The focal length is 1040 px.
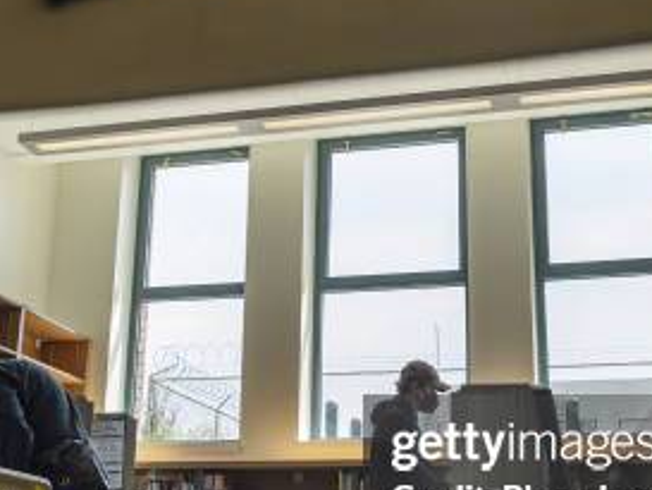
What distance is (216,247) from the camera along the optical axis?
8.08 meters

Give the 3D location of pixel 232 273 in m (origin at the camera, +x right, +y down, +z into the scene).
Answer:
(-0.71, 0.22, 7.92)

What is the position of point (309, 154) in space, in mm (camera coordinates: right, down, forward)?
(-135, -686, 8010)

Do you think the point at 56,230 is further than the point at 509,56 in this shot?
Yes

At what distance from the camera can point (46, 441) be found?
13.4ft

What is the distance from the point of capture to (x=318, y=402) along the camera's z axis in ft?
24.5

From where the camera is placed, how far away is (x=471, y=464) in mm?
5221

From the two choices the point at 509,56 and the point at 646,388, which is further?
the point at 646,388

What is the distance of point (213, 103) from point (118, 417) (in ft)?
7.43

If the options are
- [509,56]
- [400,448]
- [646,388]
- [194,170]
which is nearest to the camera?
[509,56]

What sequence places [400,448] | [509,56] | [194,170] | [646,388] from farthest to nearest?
[194,170] > [646,388] > [400,448] > [509,56]

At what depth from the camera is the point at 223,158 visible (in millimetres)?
8363

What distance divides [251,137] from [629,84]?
2641 mm

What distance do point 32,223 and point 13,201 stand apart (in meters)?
0.30

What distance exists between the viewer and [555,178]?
7763 millimetres

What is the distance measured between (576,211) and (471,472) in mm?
3013

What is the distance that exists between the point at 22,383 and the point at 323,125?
3.98 m

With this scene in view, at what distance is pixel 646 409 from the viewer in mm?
6948

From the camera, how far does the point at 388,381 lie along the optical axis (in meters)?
7.51

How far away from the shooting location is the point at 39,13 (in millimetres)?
520

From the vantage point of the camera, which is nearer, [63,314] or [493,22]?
[493,22]

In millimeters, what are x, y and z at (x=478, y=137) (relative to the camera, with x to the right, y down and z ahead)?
(1099, -774, 7777)

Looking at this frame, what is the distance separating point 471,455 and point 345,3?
198 inches
